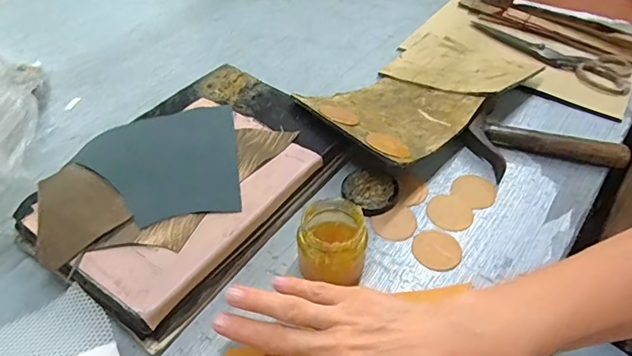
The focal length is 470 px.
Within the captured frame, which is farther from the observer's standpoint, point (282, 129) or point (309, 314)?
point (282, 129)

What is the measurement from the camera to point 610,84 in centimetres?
60.0

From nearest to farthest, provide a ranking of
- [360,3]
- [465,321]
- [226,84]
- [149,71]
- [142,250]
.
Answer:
[465,321] → [142,250] → [226,84] → [149,71] → [360,3]

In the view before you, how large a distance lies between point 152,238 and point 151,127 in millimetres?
149

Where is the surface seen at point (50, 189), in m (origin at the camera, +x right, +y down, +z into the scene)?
(-0.253, 0.011, 0.445)

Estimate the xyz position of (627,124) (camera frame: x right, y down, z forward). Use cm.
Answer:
(37.1, -6.4, 55.8)

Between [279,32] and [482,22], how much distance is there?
1.025 ft

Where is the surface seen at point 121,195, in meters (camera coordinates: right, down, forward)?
(-0.181, 0.016, 0.435)

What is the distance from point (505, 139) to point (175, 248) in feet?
1.22

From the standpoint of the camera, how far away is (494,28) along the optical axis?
708 millimetres

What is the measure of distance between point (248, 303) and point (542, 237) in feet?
0.96

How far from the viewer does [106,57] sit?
0.69 meters

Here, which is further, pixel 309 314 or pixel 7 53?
pixel 7 53

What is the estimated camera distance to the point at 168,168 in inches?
18.11

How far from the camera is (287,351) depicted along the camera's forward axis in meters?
0.33

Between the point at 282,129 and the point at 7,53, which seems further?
the point at 7,53

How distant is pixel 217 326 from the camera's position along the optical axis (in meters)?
0.35

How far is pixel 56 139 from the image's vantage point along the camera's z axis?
0.57 metres

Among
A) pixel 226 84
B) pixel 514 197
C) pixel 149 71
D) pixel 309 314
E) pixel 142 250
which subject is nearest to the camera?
pixel 309 314

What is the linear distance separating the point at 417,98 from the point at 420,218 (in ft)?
0.56

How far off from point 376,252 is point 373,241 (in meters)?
0.01

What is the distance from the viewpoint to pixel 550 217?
0.47 metres

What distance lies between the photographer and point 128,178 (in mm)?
449
